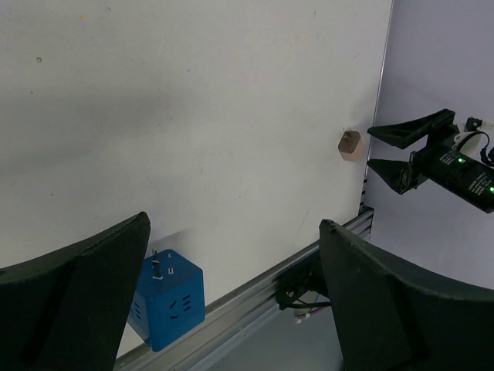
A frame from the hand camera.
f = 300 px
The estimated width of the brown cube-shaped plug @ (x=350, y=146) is 4.8 centimetres.
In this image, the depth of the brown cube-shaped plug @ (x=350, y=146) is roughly 55.1 centimetres.
